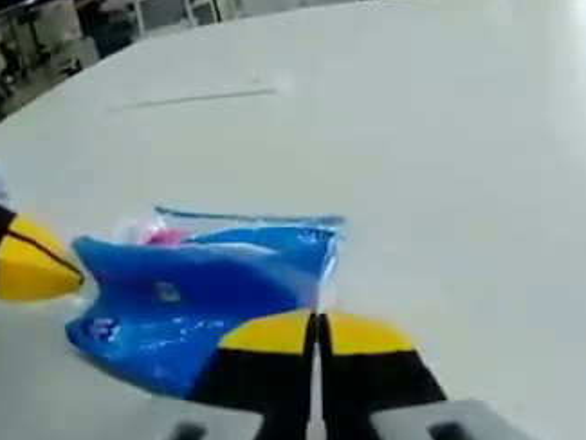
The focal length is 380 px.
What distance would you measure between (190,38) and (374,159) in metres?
0.80

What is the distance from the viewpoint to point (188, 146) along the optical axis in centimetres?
33.2

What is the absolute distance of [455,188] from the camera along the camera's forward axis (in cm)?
20.8

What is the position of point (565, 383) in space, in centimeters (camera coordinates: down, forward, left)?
(6.8, 10.6, -9.8)

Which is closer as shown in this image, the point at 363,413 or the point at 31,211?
the point at 363,413

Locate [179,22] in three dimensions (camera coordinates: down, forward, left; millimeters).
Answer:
(-1484, 2541, 905)

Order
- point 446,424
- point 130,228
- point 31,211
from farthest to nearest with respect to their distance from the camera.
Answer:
point 31,211
point 130,228
point 446,424

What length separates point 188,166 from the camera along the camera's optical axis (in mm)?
303

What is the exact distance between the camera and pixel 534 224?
170mm

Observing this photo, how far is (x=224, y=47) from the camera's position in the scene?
25.97 inches

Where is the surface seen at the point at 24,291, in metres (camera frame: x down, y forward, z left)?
(0.041, 0.147, 0.127)

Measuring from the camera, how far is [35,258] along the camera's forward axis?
15.3cm

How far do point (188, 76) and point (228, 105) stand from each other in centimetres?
18.7

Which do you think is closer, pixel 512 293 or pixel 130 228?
pixel 512 293

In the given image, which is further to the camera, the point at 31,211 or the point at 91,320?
the point at 31,211

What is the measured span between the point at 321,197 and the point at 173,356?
0.13m

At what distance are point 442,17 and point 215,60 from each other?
1.311 ft

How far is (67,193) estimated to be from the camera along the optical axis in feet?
1.03

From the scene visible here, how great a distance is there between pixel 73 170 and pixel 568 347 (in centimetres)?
42.6

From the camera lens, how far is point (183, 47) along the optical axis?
0.77m

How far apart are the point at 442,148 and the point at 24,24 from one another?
6.09 meters

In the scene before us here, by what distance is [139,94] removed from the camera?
1.720 feet

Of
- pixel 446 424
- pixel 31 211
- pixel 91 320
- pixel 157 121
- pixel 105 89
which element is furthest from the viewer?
pixel 105 89
